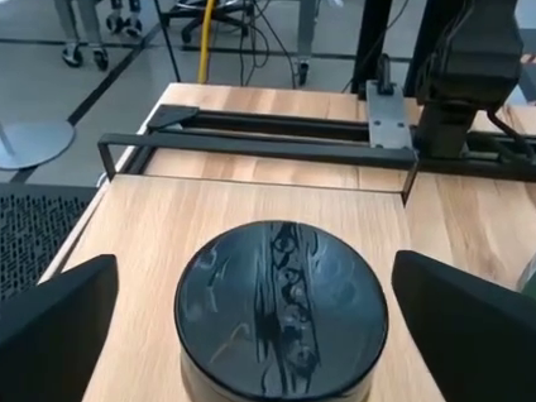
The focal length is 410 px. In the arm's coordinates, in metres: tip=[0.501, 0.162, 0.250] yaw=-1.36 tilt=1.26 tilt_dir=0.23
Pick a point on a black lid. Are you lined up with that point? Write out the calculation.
Black lid: at (278, 298)
Going straight down, the gripper lands at: (262, 271)
Error right in the image ≈ 0.002 m
Error up in the image ≈ -0.022 m
Image right, in the arm's axes = (cos(yaw), sin(yaw)) = (cos(-1.36), sin(-1.36)) = (0.209, -0.978)
Image up, in the arm's axes = (-sin(yaw), cos(yaw)) = (0.978, 0.209)
Move = error right · image right + error up · image up = 0.002 · (0.209, -0.978) + (-0.022) · (0.978, 0.209) = (-0.021, -0.007) m
Target = tip + move = (0.501, 0.162) + (-0.021, -0.007) = (0.480, 0.155) m
Distance to move = √((-0.021)² + (-0.007)²) = 0.022 m
Lined up (within 0.02 m)? 0.022 ≥ 0.02, so no
